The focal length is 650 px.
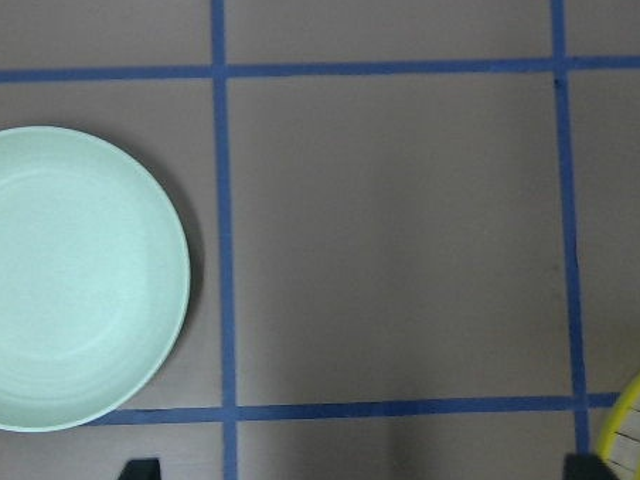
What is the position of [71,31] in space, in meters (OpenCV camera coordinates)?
(-0.179, -0.150, 0.468)

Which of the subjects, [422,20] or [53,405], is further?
[422,20]

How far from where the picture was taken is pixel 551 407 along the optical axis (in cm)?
45.8

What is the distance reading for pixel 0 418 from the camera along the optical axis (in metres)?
0.425

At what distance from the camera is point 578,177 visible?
1.548ft

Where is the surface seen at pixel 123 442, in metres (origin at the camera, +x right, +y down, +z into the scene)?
(-0.134, 0.139, 0.447)

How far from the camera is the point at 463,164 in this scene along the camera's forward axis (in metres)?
0.470

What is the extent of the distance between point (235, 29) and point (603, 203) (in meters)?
0.293

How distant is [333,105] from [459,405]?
0.751 ft

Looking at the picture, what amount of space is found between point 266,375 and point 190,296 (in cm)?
7.7

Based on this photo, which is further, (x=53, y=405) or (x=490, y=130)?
(x=490, y=130)

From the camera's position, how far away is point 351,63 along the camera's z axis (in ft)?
1.550

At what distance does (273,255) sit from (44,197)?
0.165 meters

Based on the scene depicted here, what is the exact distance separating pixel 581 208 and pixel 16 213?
0.398 meters

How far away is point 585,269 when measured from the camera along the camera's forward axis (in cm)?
46.7

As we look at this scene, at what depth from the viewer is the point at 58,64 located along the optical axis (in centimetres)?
46.5

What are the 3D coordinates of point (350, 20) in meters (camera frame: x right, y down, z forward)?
(0.022, -0.160, 0.475)

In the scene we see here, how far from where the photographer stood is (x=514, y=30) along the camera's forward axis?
47.8 centimetres

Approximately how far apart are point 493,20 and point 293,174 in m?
0.185

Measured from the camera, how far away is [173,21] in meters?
0.470
